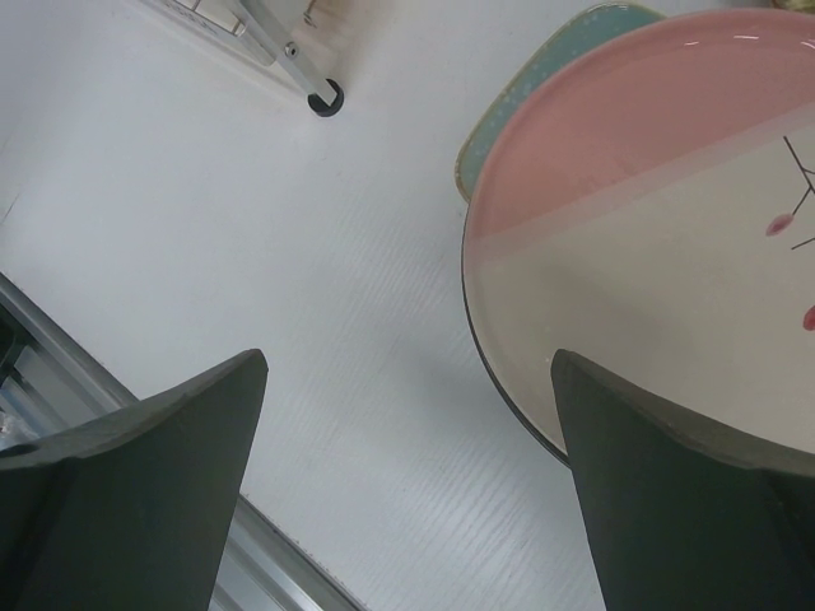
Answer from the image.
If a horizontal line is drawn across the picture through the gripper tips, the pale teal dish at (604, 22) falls above it.
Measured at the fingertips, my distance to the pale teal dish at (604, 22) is 21.9 cm.
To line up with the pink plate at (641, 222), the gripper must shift right.
